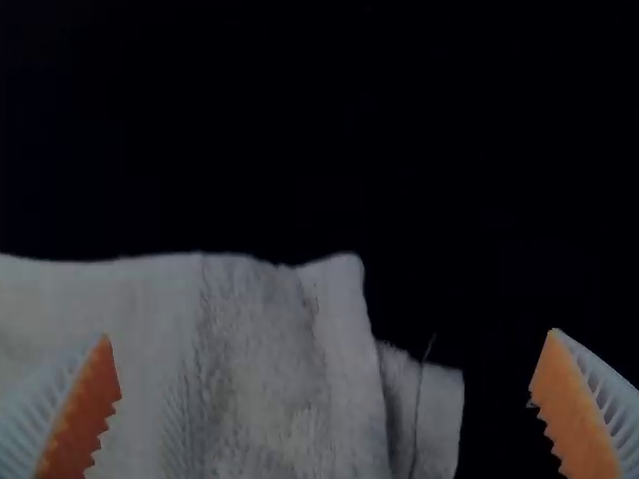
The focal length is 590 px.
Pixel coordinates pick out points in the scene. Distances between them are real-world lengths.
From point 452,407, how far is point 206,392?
9.1 cm

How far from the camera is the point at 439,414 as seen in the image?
197 millimetres

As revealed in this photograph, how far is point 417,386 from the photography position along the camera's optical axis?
0.204 meters

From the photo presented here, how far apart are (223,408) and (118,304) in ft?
0.208

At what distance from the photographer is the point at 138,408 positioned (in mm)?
213

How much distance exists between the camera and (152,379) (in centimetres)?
21.6

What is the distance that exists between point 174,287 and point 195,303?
1.1 centimetres

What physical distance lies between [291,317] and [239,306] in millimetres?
21

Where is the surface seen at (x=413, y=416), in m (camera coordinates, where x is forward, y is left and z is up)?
(0.199, -0.033, -0.063)

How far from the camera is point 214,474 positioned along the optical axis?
0.203 meters

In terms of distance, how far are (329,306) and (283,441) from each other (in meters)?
0.054

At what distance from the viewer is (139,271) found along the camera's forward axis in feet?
0.771

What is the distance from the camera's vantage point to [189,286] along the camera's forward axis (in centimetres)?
22.9

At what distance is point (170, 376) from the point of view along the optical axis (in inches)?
8.48

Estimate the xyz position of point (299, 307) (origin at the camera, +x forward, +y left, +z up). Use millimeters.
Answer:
(223, 8, -26)

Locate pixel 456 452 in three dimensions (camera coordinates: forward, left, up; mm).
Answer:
(189, -48, -74)

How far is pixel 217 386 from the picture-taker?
0.706ft

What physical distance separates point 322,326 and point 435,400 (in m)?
0.050
